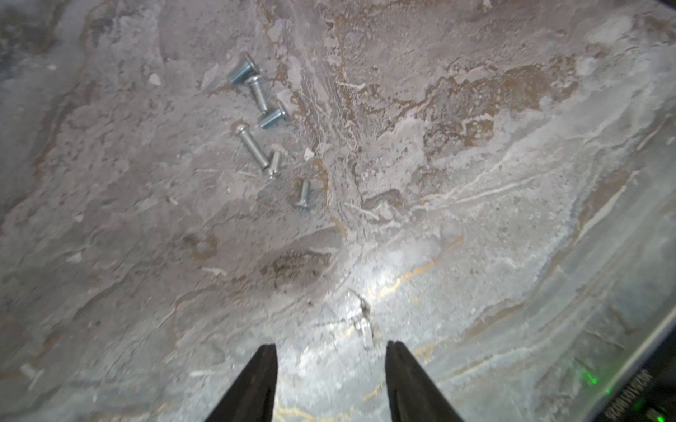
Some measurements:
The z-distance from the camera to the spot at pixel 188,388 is 5.0 inches.
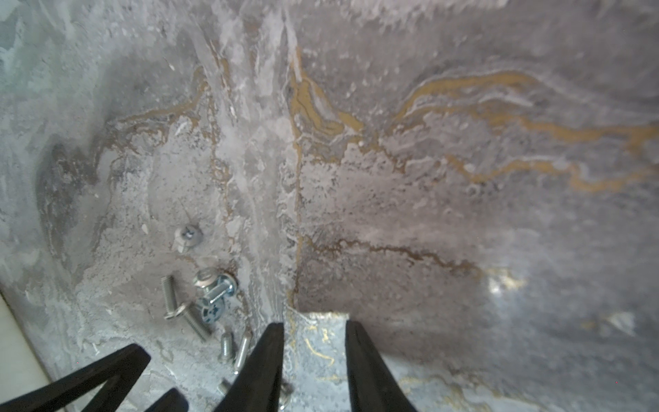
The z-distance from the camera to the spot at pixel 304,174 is 3.5 inches.
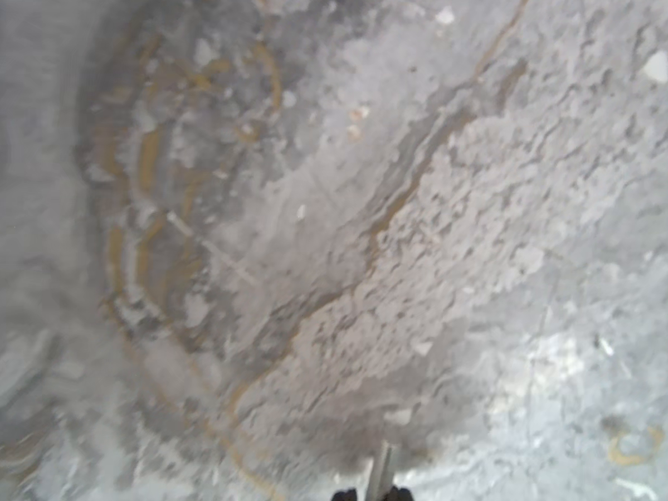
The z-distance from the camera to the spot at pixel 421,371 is 3.5 inches.
